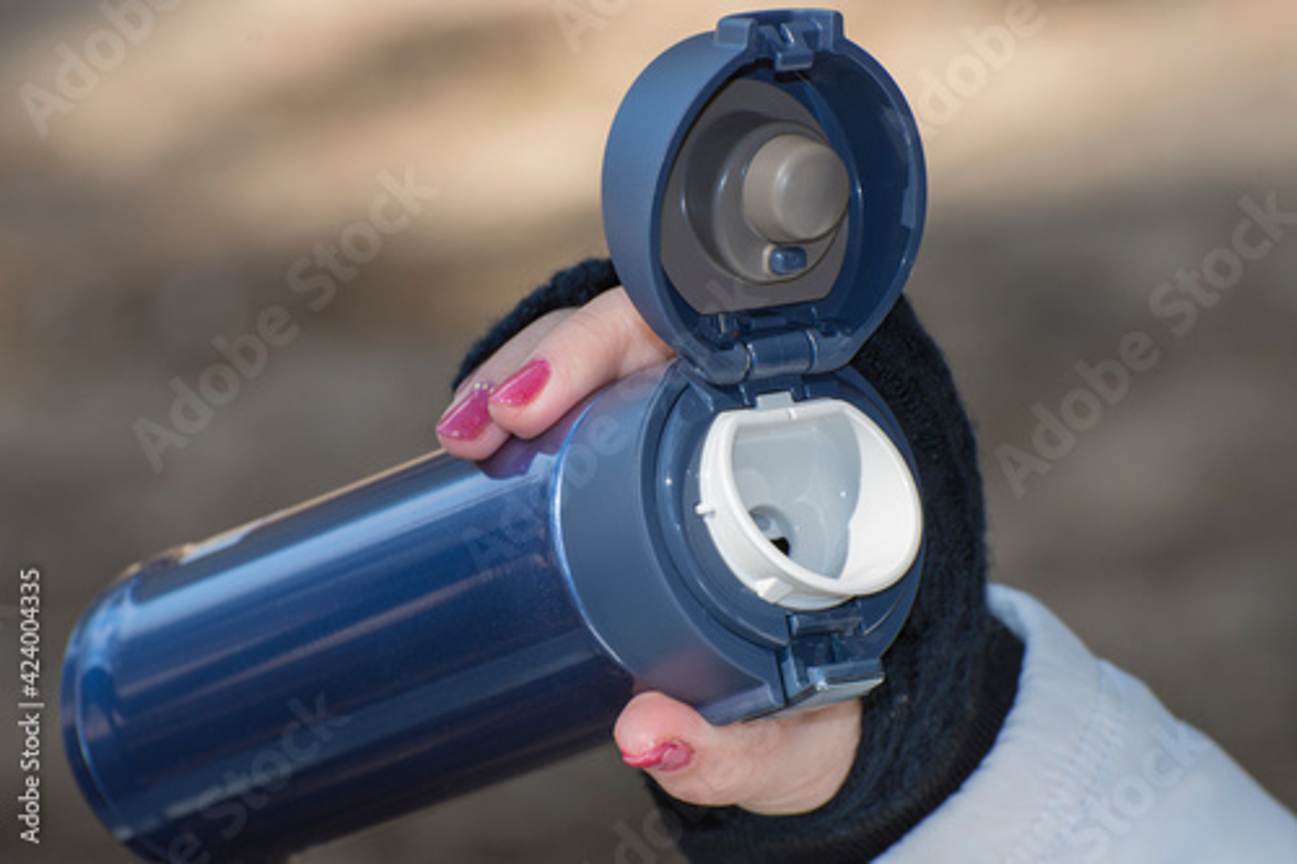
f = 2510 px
- For a two-finger grasp, how wide is the lid latch near x=828, y=657? Answer in a sentence.
- Side to side, the width of the lid latch near x=828, y=657 is about 19 mm.
- From this photo, how wide is the blue thermos near x=577, y=517? Answer in a sentence.
- The blue thermos near x=577, y=517 is roughly 68 mm across.
- Quick check: width of the open lid near x=763, y=195? Answer in a sentence.
- The span of the open lid near x=763, y=195 from edge to edge is 59 mm.
